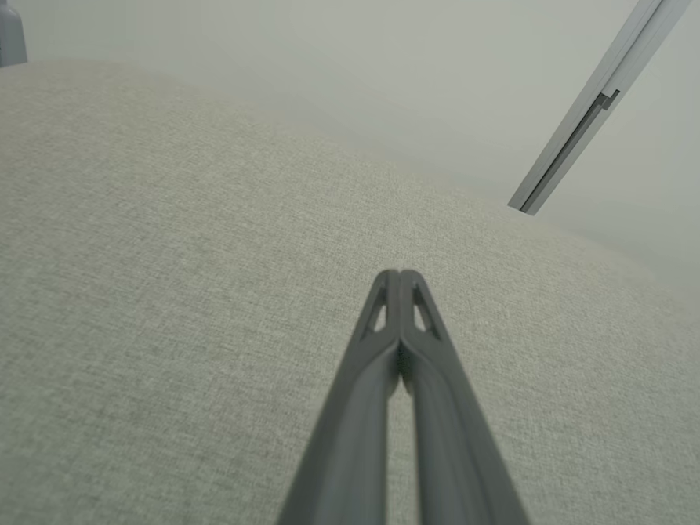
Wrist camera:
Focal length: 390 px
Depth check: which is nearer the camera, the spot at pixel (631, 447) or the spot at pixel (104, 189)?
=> Looking at the spot at pixel (631, 447) and the spot at pixel (104, 189), the camera sits closer to the spot at pixel (631, 447).
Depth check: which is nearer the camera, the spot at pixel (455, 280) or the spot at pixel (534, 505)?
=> Looking at the spot at pixel (455, 280) and the spot at pixel (534, 505), the camera sits closer to the spot at pixel (534, 505).
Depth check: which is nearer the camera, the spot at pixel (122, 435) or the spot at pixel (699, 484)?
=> Looking at the spot at pixel (122, 435) and the spot at pixel (699, 484), the camera sits closer to the spot at pixel (122, 435).
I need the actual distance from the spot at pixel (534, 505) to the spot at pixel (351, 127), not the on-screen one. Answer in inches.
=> A straight line from the spot at pixel (534, 505) to the spot at pixel (351, 127) would be 25.6 inches long.
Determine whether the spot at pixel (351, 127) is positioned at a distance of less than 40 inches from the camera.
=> Yes.
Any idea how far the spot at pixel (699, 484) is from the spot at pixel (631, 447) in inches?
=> The spot at pixel (699, 484) and the spot at pixel (631, 447) sit about 2.0 inches from each other.
